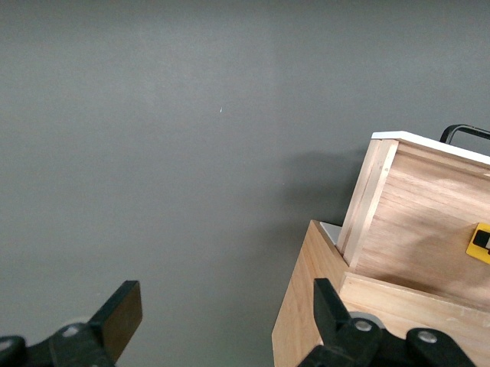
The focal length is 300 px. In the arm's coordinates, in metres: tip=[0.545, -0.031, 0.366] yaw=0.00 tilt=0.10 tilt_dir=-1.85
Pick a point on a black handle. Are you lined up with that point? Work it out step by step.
Black handle: pixel (446, 137)
Spot straight below the gripper: (247, 183)
Gap right in the picture ≈ 0.257 m
Gap up in the picture ≈ 0.079 m
Picture right, in the arm's axes = (cos(yaw), sin(yaw)) = (cos(0.00), sin(0.00)) = (1.000, 0.000)
Picture up, in the arm's axes = (-sin(yaw), cos(yaw)) = (0.000, 1.000)
Move = gap right × picture right + gap up × picture up = 0.257 × (1.000, 0.000) + 0.079 × (0.000, 1.000) = (0.257, 0.079) m
New position = tip + move = (0.545, -0.031) + (0.257, 0.079) = (0.802, 0.048) m
Distance to move = √(0.257² + 0.079²) = 0.269 m
Lined up (within 0.02 m)? 0.269 ≥ 0.02, so no
